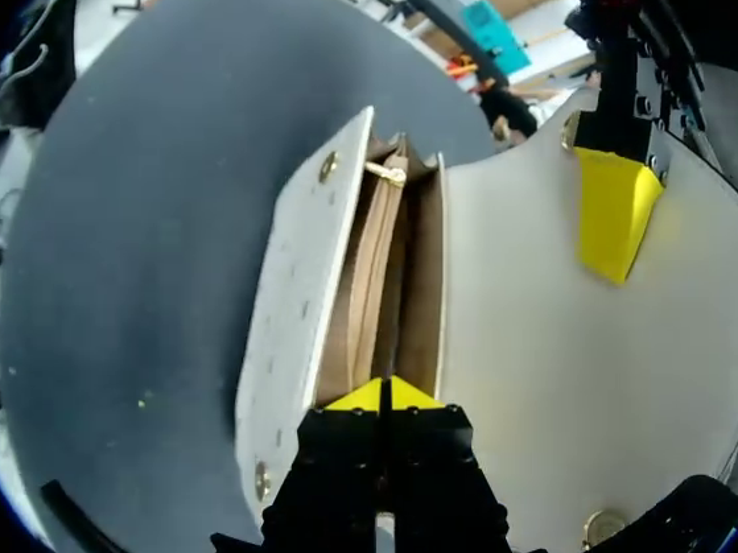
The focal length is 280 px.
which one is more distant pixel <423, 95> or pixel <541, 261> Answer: pixel <423, 95>
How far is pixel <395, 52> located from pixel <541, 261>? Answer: approximately 0.485m
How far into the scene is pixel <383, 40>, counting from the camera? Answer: approximately 0.366m
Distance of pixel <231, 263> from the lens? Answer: approximately 0.189m
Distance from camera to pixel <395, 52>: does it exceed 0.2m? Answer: yes
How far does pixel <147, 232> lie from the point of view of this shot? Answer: approximately 0.149m
